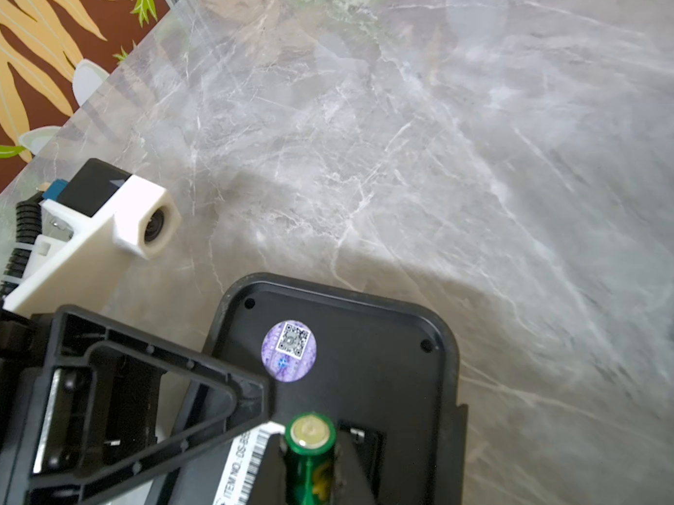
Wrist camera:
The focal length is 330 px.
<question>Given 16 cm, is the spot at pixel <420, 452> nearer the camera than that?</question>
<answer>Yes.</answer>
<question>Given 3 cm, is the green battery at pixel <308, 460> nearer the camera than that?</question>
<answer>No.</answer>
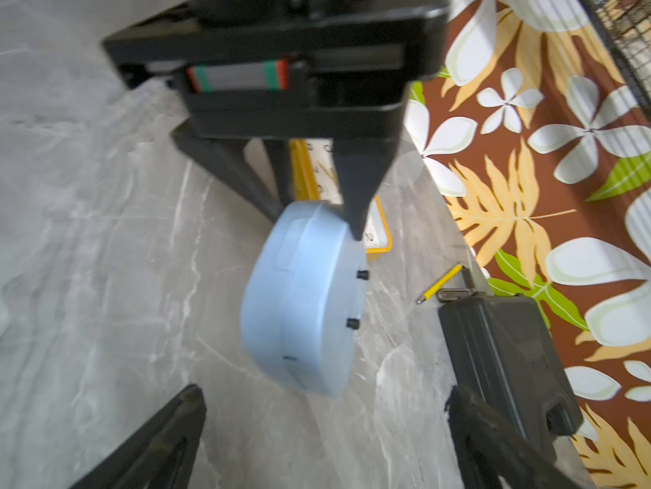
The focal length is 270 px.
<question>Given 20 cm, is the spot at pixel <233, 163> nearer the camera than that?</question>
<answer>Yes.</answer>
<question>Given 4.8 cm, is the pale blue alarm at pixel <303, 296> nearer the camera than that?</question>
<answer>No.</answer>
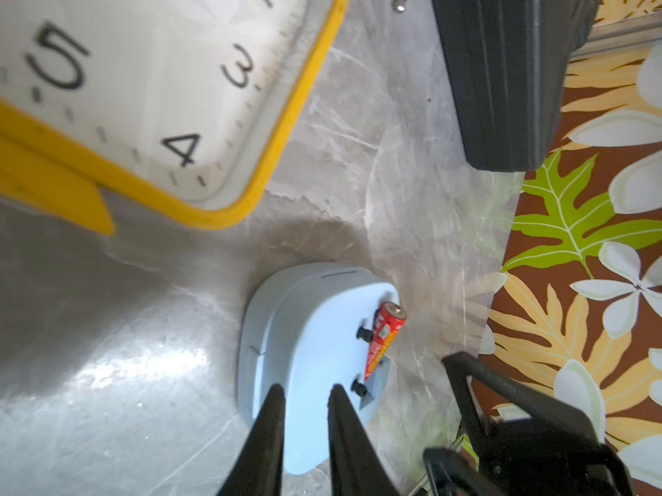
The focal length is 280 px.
<question>Given 8 cm, is the red battery at pixel <382, 339> nearer the camera than that?</question>
<answer>No.</answer>
<question>Given 10 cm, is the spot at pixel <355, 314> nearer the camera than that?</question>
<answer>No.</answer>
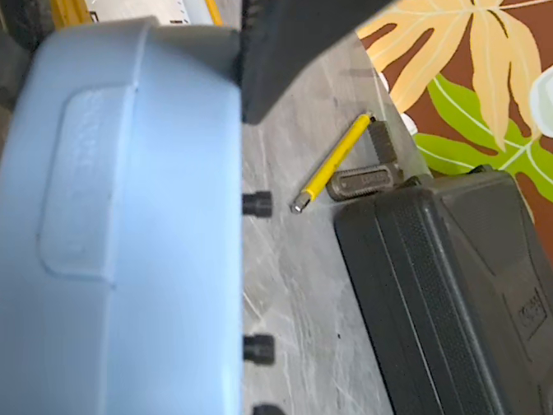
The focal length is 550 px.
<question>Given 20 cm, is the spot at pixel <327, 250> nearer the camera than that?</question>
<answer>No.</answer>
<question>Given 5 cm, is the alarm at pixel <117, 295> nearer the camera than that?</question>
<answer>No.</answer>
